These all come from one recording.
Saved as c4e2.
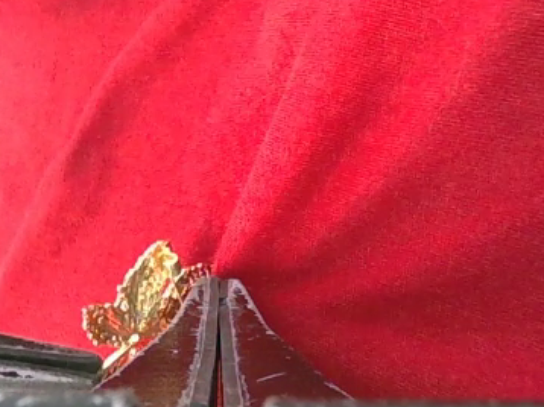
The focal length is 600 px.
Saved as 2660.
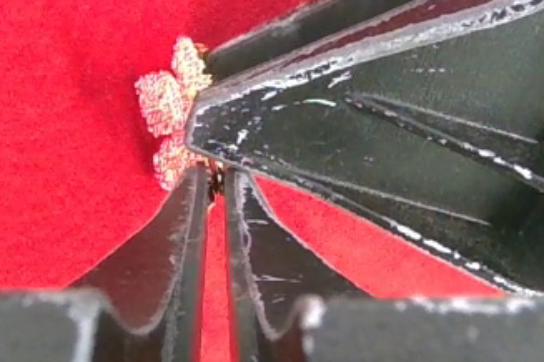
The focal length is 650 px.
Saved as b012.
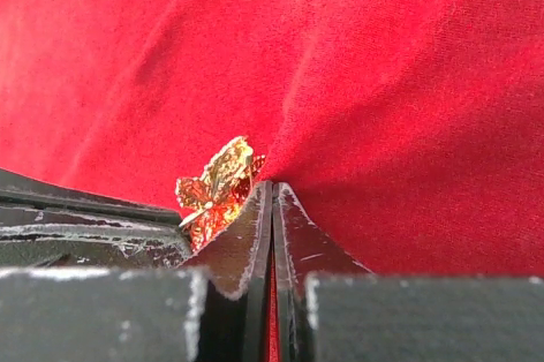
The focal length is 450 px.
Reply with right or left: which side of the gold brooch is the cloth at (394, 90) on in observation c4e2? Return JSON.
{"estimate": "right"}

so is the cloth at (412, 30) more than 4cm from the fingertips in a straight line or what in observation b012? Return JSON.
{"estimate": true}

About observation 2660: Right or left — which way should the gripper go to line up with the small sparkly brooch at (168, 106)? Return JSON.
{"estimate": "left"}

